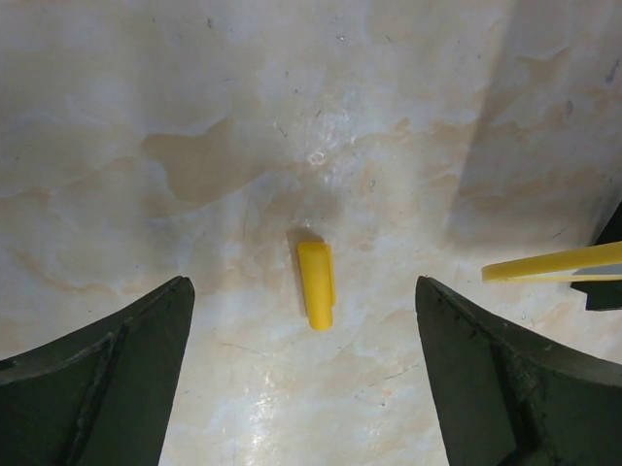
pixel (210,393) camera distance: 19.1 cm
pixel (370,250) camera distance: 18.8 cm
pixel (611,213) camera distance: 23.4 cm
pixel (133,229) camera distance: 14.8 cm
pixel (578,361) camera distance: 7.8 cm
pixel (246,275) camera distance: 17.2 cm
